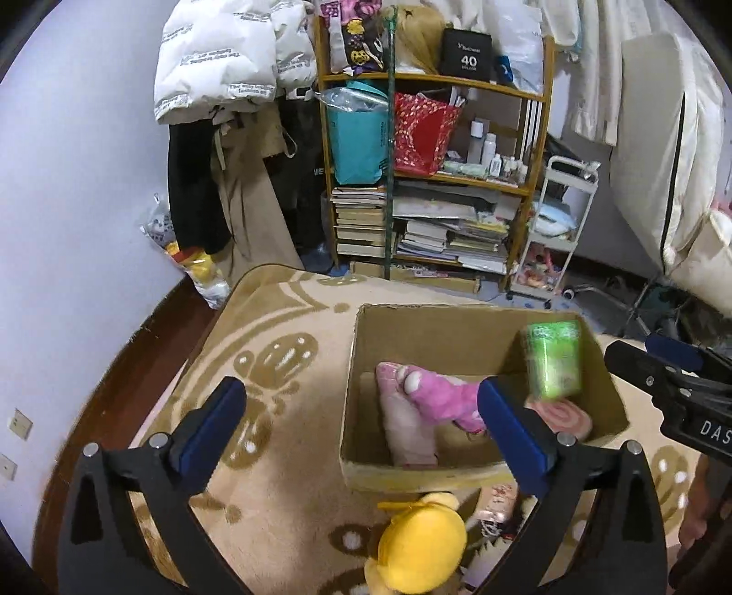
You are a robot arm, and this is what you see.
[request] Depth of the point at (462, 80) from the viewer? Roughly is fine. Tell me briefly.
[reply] 23 in.
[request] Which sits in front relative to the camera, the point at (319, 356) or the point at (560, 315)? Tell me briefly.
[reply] Pretty sure it's the point at (560, 315).
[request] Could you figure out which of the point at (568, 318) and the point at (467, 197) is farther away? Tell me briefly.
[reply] The point at (467, 197) is more distant.
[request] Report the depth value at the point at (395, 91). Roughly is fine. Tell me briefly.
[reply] About 27 in from the camera.
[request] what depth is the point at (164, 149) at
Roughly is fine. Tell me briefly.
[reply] It's roughly 29 in from the lens.
